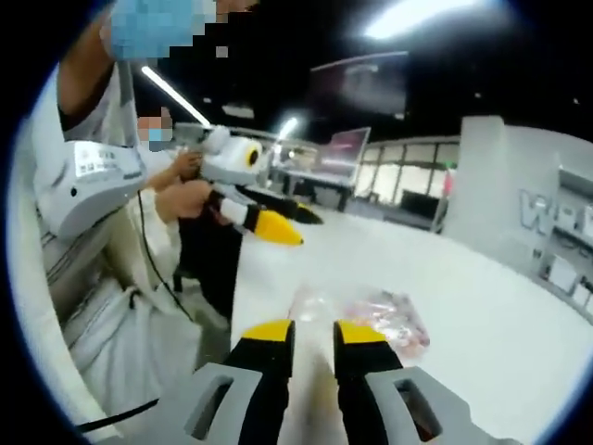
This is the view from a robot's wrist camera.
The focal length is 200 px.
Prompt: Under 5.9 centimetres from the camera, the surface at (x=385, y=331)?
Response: no

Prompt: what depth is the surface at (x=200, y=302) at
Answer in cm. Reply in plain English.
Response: The surface at (x=200, y=302) appears at a camera distance of 102.4 centimetres.

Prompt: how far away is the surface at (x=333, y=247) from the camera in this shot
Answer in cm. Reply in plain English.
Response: The surface at (x=333, y=247) lies at roughly 37.1 centimetres from the camera.

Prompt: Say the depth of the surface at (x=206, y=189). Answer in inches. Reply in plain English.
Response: Relative to the camera, the surface at (x=206, y=189) sits at a depth of 9.8 inches.

